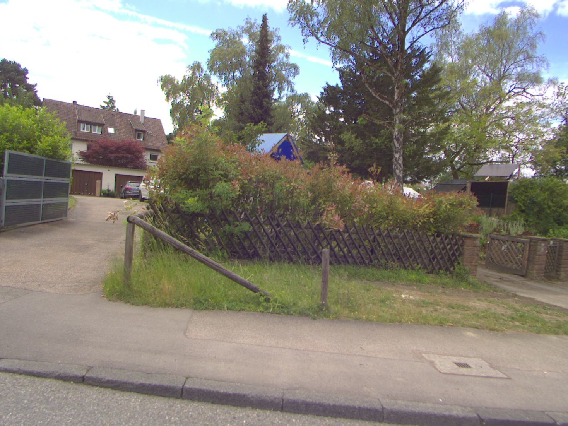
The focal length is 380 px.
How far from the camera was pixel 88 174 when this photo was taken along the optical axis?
34.1m

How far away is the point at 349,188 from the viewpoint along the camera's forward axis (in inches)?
320

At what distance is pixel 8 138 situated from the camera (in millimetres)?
9825

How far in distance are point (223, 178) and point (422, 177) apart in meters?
15.3

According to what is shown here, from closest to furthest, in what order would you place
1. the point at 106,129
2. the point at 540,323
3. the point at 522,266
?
the point at 540,323 < the point at 522,266 < the point at 106,129

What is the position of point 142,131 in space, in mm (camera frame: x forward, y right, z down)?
(50315, -18454, -10298)

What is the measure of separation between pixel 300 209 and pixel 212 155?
2255 millimetres

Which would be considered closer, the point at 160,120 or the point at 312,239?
the point at 312,239

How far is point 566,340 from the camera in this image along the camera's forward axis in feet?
17.5

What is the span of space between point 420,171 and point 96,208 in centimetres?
1563

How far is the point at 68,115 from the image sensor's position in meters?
48.4

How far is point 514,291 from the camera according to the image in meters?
9.22

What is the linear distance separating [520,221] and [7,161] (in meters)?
18.4

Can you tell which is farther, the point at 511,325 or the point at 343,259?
the point at 343,259

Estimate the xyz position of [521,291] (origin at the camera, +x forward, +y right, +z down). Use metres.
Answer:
(9.35, 5.85, 1.86)

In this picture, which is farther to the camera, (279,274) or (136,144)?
(136,144)

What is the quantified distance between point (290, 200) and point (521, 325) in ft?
14.9

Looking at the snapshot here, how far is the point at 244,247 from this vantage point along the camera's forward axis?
295 inches

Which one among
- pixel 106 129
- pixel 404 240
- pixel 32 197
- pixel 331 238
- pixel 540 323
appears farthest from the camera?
pixel 106 129

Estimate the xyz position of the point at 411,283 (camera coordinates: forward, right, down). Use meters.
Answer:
(8.13, 2.72, 1.45)

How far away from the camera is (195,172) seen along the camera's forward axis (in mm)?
7092

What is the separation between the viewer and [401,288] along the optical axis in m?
7.71

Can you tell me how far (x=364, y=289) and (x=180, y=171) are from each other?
155 inches
